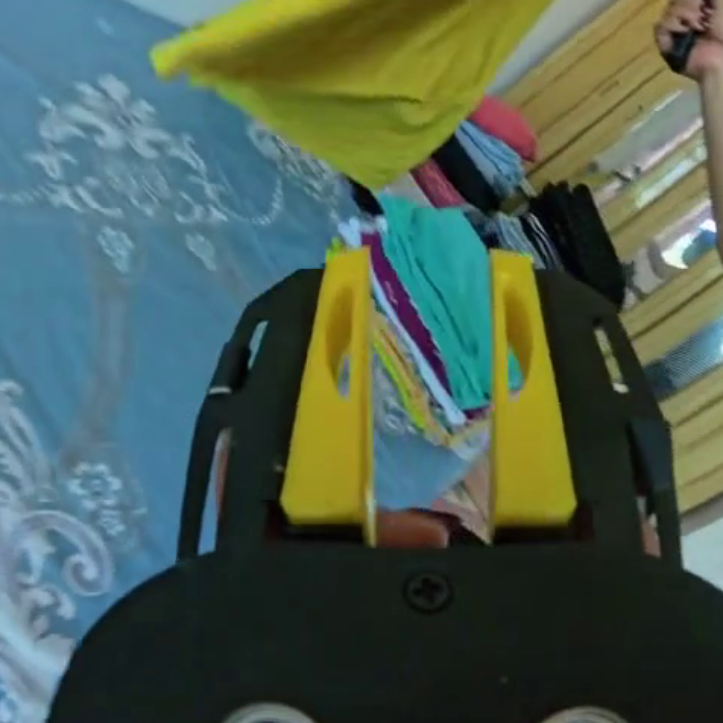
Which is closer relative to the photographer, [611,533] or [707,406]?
[611,533]

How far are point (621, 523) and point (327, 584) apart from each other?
0.154 ft

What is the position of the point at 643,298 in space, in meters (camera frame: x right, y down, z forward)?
(1.354, -0.257, 1.752)

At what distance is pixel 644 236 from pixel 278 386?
215.7 cm

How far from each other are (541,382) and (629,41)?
2.38 meters

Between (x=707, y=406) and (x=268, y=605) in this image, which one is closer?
(x=268, y=605)

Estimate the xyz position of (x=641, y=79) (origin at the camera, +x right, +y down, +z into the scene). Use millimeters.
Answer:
(1328, -1307, 1432)

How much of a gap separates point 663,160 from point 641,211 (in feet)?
0.91

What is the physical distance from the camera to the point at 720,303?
5.155 feet

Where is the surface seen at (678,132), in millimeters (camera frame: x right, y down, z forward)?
(1471, -1014, 1420)

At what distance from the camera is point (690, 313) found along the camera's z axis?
1.66m

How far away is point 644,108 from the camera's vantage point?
1471 millimetres

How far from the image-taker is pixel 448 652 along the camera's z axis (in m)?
0.05

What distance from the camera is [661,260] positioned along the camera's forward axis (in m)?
1.66

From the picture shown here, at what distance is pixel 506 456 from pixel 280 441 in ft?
0.13

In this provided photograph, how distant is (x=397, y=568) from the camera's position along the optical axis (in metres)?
0.06

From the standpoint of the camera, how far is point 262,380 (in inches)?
3.51

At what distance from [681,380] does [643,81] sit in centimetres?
154.3

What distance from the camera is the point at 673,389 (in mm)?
1839

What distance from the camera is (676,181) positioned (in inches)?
59.00
